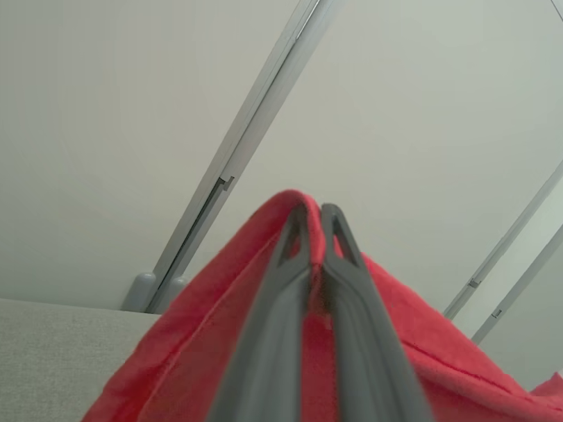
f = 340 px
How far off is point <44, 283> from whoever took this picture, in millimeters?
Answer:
681 millimeters
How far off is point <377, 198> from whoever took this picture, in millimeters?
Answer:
870 millimeters
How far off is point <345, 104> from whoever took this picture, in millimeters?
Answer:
704 millimeters
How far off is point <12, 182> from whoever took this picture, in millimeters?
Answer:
576 millimeters
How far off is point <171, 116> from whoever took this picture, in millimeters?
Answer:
606 millimeters
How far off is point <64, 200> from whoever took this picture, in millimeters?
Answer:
618 millimeters
